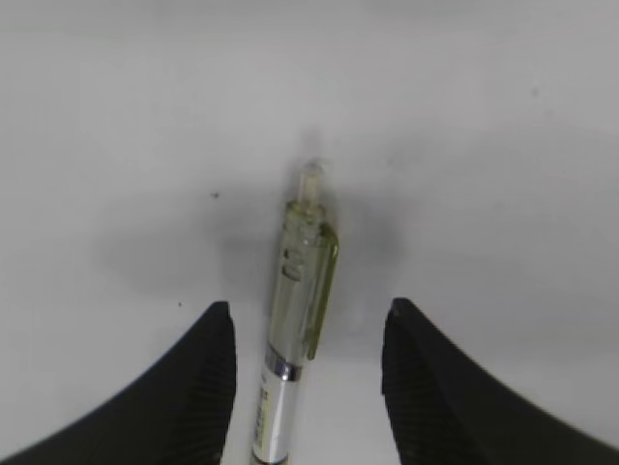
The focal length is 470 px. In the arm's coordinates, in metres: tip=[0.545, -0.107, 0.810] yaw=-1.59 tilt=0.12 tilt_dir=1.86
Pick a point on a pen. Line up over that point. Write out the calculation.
Pen: pixel (305, 263)
Going straight down, the gripper lands at: (309, 291)
Error right in the picture ≈ -0.001 m
Error up in the picture ≈ 0.009 m
Picture right, in the arm's axes = (cos(yaw), sin(yaw)) = (cos(-1.59), sin(-1.59)) = (-0.019, -1.000)
Picture up, in the arm's axes = (-sin(yaw), cos(yaw)) = (1.000, -0.019)
Move = error right · picture right + error up · picture up = -0.001 · (-0.019, -1.000) + 0.009 · (1.000, -0.019) = (0.009, 0.001) m
Goal = tip + move = (0.545, -0.107) + (0.009, 0.001) = (0.554, -0.106) m
Distance to move = √(0.009² + 0.001²) = 0.009 m
Lined up before moving (within 0.02 m)? 0.009 < 0.02, so yes
